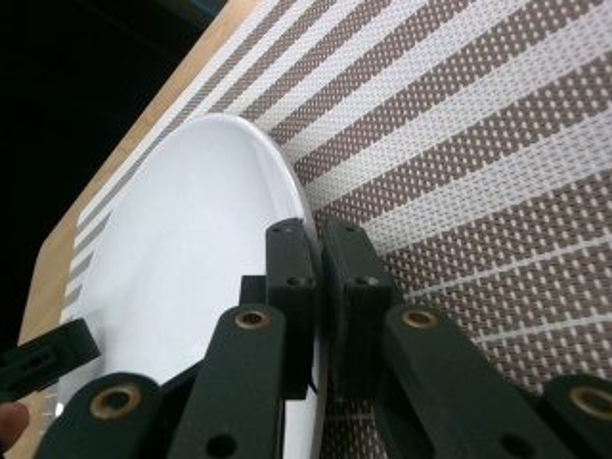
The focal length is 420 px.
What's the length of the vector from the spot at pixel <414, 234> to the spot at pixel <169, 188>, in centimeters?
About 13.3 cm, straight-line.
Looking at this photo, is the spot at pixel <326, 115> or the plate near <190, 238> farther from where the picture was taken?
The plate near <190, 238> is more distant.
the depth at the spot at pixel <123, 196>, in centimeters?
Estimated at 21.7 cm.
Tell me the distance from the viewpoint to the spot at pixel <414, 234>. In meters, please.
0.104 m.
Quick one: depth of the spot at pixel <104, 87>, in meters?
The camera is 1.046 m from the spot at pixel <104, 87>.
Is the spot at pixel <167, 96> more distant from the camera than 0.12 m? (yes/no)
yes
